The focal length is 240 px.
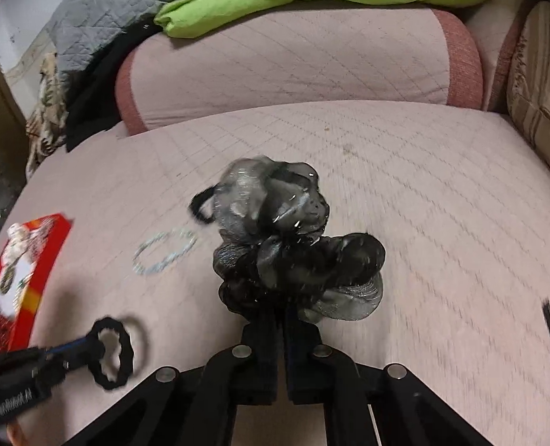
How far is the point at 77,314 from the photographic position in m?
0.182

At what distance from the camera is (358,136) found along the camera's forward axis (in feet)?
0.889

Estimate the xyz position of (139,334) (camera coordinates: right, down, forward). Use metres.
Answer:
(-0.113, 0.090, 0.163)

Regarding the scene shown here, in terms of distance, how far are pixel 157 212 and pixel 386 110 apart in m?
0.343

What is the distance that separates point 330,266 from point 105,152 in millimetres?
552

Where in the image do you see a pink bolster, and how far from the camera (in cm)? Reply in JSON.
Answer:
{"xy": [299, 61], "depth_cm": 33.9}

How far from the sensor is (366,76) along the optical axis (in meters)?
0.333

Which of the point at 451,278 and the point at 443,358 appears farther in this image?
the point at 451,278

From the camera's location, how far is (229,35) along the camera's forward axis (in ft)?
1.081

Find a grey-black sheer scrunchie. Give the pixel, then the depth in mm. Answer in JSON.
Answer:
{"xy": [290, 243], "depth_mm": 100}

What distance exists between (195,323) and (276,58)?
1.306ft

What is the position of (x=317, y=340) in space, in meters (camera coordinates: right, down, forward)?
(0.016, 0.043, 0.082)

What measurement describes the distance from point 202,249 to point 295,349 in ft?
0.486

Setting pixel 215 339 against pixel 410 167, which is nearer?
pixel 215 339

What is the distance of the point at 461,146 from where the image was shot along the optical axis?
0.234 metres

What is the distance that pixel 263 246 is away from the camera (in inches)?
4.11

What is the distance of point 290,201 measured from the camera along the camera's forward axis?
0.323ft

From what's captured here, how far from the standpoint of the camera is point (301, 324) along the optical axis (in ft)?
0.299
